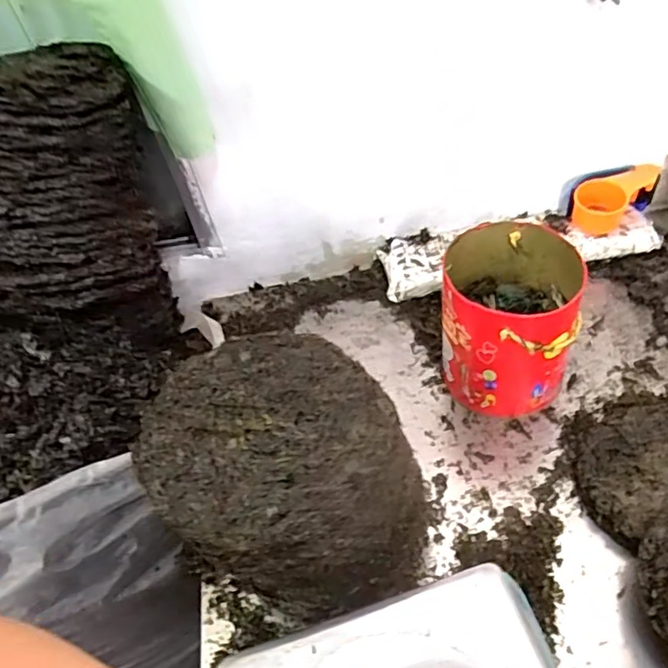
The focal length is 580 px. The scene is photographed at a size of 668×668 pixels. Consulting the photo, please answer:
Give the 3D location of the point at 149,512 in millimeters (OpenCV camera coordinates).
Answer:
(-195, 193, 630)

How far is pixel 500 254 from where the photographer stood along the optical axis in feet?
2.493

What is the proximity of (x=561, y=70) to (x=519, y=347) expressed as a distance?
16.83 inches

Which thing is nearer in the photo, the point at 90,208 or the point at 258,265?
the point at 90,208

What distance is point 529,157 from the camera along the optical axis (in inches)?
36.24

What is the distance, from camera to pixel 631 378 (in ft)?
2.469

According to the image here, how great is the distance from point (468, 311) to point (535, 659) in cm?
37.2

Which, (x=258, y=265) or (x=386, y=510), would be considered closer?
(x=386, y=510)

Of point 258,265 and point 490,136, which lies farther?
point 258,265

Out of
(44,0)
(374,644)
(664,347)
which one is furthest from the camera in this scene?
(664,347)

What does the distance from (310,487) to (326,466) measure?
0.021 m

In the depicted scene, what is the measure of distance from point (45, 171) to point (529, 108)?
2.041 ft

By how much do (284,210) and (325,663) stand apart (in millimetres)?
703

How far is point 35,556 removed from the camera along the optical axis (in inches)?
22.77

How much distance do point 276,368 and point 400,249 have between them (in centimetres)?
49.2

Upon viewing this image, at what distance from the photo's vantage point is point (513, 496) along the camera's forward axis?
65.8 centimetres

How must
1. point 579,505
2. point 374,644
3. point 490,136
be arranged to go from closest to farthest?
point 374,644, point 579,505, point 490,136

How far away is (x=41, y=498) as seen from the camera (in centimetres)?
59.3

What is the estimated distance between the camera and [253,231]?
0.960 metres

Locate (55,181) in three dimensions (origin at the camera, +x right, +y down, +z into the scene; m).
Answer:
(-0.280, -0.149, 0.670)

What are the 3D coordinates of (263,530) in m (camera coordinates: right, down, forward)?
(-0.050, 0.143, 0.413)

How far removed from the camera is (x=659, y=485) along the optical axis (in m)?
0.607

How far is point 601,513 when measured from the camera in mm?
601
